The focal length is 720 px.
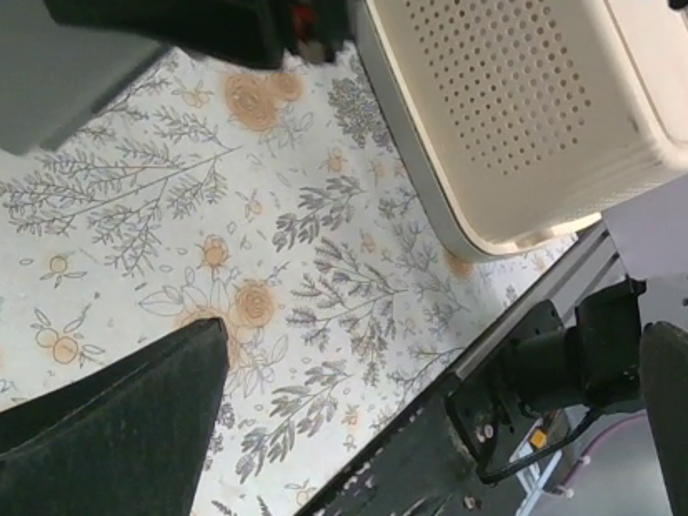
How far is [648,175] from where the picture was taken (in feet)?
1.651

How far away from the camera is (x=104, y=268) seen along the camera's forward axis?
1.258 ft

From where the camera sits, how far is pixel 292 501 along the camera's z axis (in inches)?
16.39

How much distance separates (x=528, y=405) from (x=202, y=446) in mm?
473

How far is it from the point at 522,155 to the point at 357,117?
0.434ft

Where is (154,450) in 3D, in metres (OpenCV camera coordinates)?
(-0.029, 0.030, 0.117)

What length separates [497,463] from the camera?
537mm

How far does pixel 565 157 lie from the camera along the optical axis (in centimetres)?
51.5

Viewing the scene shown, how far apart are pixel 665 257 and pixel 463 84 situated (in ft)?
1.339

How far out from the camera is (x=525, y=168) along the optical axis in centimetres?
53.8

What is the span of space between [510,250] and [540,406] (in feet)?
0.440

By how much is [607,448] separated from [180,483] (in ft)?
2.064

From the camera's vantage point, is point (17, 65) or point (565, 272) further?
point (565, 272)

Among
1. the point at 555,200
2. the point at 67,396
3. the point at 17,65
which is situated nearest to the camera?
the point at 67,396

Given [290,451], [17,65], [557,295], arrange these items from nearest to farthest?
[17,65], [290,451], [557,295]

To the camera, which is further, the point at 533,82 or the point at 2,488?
the point at 533,82

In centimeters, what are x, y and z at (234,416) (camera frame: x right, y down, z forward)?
(-5.8, 8.7, 40.8)

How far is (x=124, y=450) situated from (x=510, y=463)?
0.486 m

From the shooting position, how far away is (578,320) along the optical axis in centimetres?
53.1

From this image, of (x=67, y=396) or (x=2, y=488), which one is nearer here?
(x=2, y=488)

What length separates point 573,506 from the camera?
0.602 meters

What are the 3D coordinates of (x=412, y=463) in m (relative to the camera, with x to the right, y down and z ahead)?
(0.048, 0.140, 0.488)

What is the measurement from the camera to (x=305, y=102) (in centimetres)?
52.8
